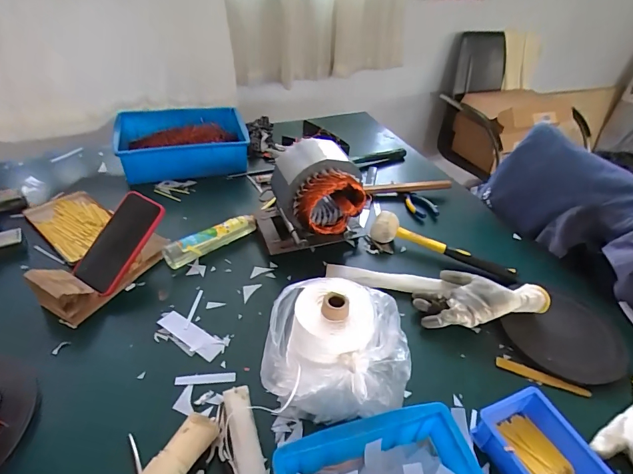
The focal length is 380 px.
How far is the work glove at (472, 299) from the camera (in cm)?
64.0
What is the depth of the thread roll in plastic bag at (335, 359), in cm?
46.4
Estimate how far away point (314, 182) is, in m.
0.610
